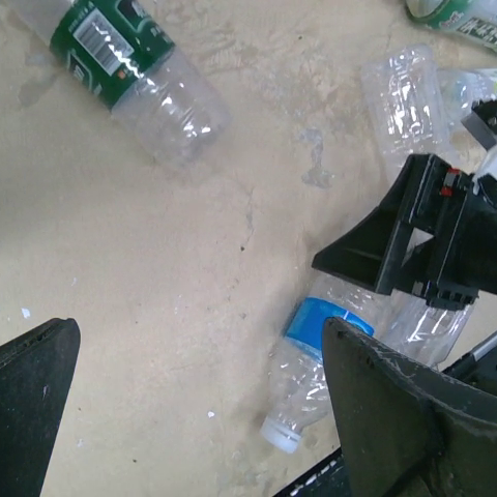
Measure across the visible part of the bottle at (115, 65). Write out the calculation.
Physical size ~ 5.9 cm
Edge pixels: (90, 89), (159, 26)
Size in the image = sqrt((159 - 90)**2 + (89 - 26)**2) = 93 px
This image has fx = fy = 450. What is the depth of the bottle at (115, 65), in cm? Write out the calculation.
Depth = focal length * physical size / size in the image = 450 * 5.9 / 93 = 28.5 cm
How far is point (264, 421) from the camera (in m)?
0.368
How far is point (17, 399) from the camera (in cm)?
10.3
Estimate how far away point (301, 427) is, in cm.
35.6
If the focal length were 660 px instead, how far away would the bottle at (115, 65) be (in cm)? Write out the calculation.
Depth = focal length * physical size / size in the image = 660 * 5.9 / 93 = 41.9 cm
